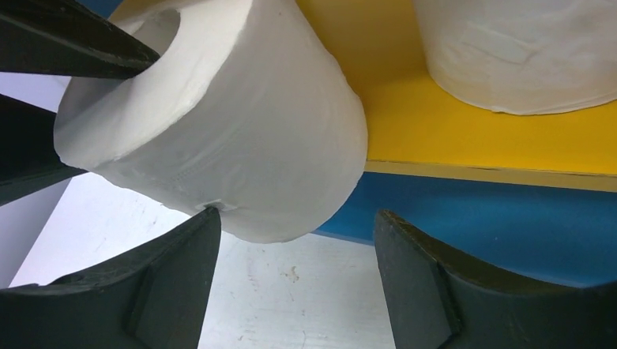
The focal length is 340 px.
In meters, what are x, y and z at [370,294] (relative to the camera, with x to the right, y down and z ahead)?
(0.052, 0.100, 0.285)

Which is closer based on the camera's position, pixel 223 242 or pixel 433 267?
pixel 433 267

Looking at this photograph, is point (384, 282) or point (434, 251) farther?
point (384, 282)

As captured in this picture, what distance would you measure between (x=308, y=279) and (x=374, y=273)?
62 millimetres

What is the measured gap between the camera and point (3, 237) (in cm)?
58.1

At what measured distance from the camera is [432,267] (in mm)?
84

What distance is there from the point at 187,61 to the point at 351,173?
84 mm

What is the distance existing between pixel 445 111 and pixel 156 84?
0.443ft

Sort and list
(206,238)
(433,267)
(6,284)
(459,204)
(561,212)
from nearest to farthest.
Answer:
1. (433,267)
2. (206,238)
3. (561,212)
4. (459,204)
5. (6,284)

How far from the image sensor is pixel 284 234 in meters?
0.163

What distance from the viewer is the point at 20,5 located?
0.101m

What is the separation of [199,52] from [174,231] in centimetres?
5.9

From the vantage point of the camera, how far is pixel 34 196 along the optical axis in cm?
63.1

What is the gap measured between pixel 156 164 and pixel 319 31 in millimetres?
201

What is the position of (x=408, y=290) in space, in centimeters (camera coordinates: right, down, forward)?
(3.0, 3.4, 10.2)

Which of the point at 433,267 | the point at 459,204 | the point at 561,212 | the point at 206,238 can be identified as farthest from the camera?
the point at 459,204

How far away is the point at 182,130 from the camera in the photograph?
10.5 cm

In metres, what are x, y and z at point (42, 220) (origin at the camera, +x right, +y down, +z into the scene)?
(-0.503, 0.087, 0.634)

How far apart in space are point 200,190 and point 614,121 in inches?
6.48

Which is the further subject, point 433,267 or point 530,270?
point 530,270

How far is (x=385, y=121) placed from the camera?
0.189m

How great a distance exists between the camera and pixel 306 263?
1.077 feet

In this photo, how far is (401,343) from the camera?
11.0 centimetres
